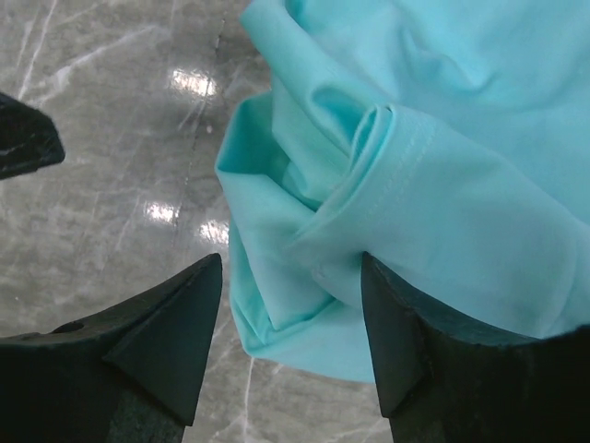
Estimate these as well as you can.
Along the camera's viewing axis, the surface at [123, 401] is 2.8 inches out.
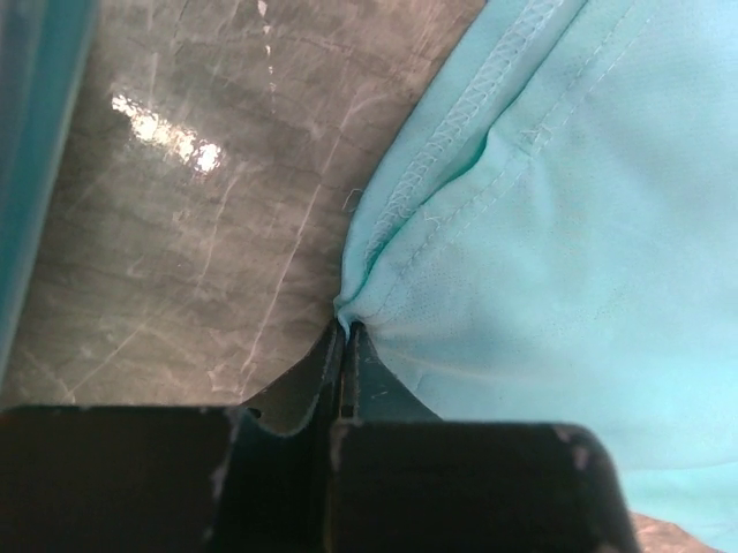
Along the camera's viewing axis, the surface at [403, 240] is 5.5 inches out.
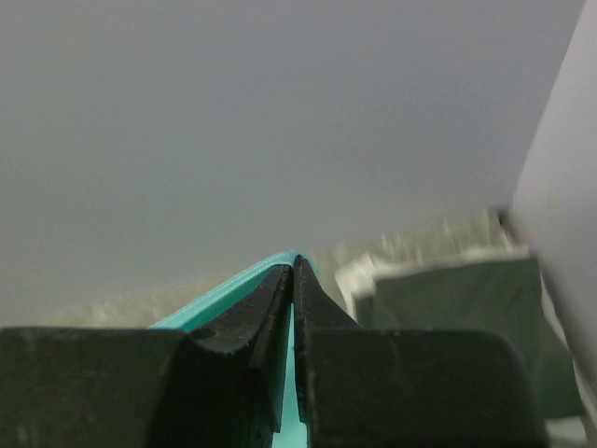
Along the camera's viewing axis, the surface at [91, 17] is 11.4 inches out.
